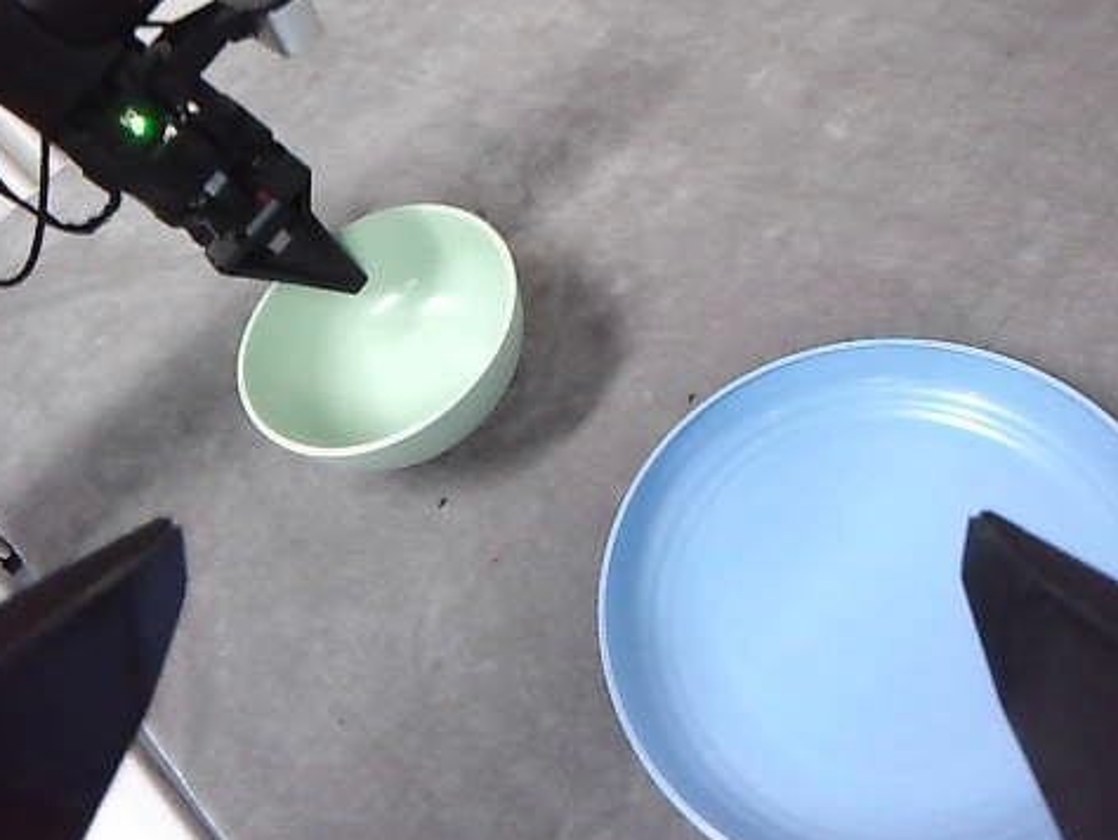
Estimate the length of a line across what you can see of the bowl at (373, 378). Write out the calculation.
Real size ≈ 13.7 cm
Edge pixels: (271, 441), (506, 247)
Size in the image = √((506 - 271)² + (441 - 247)²) = 305 px
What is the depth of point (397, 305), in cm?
54.8
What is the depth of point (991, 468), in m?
0.396
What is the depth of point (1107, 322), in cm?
42.3
